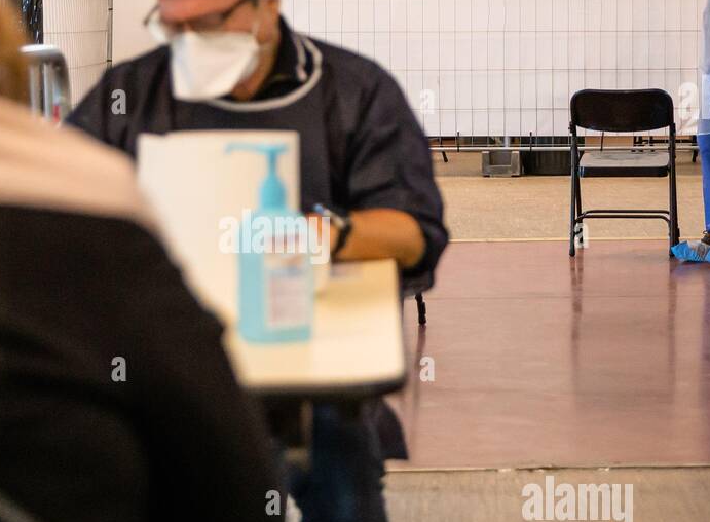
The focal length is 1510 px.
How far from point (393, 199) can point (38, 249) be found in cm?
139

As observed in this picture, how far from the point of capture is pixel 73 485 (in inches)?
39.8

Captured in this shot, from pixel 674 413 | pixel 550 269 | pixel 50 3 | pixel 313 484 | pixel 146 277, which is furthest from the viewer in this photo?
pixel 50 3

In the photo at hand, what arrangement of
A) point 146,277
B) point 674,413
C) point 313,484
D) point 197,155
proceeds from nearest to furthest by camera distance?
1. point 146,277
2. point 197,155
3. point 313,484
4. point 674,413

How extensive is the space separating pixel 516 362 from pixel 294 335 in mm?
3113

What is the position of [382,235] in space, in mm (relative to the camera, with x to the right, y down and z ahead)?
(40, -37, 2229)

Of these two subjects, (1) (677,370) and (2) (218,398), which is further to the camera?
(1) (677,370)

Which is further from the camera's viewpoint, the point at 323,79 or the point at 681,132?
the point at 681,132

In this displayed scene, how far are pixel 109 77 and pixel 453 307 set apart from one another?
333cm

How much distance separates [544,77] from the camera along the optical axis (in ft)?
31.9

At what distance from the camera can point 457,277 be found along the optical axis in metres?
6.23

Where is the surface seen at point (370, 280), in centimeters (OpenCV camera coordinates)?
(2, 3, 208)

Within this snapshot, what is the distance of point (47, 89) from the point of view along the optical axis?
122 inches

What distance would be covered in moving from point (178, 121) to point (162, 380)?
1.36m

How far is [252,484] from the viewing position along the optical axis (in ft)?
3.76

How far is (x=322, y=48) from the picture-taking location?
2.49 m

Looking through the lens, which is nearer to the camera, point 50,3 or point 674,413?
point 674,413

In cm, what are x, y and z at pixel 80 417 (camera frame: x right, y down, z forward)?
(-18, 11, 101)

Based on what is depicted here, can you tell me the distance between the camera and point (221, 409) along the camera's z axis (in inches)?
43.3

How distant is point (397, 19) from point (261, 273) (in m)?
8.22

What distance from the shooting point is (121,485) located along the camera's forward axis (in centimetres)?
104

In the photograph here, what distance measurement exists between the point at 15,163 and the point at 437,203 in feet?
4.69

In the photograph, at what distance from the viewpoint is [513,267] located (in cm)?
648
